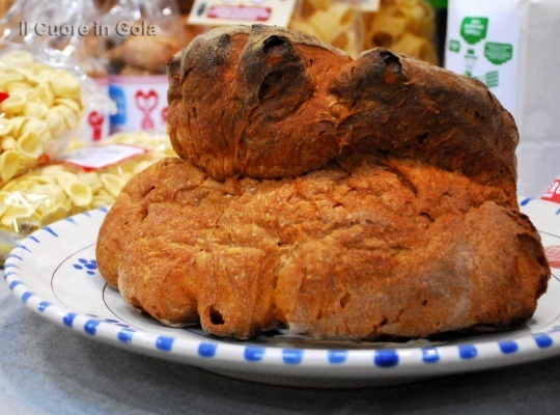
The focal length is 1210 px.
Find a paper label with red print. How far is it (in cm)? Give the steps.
Position in the image: (102, 156)
Opposite edges: (61, 160), (146, 149)
Apparent size = sqrt((146 - 61)**2 + (160 - 149)**2) = 86 px
True size ~ 8.0 cm
Distance = focal length * true size / apparent size = 1210 * 8.0 / 86 = 112.6 cm
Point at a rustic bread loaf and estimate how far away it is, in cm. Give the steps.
Position in the image: (324, 197)
Opposite edges: (128, 185), (529, 222)
Apparent size = sqrt((529 - 128)**2 + (222 - 185)**2) = 403 px
True size ~ 26.9 cm
Distance = focal length * true size / apparent size = 1210 * 26.9 / 403 = 80.8 cm
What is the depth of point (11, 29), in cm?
127.7
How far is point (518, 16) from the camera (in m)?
1.170
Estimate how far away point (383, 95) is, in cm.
80.3
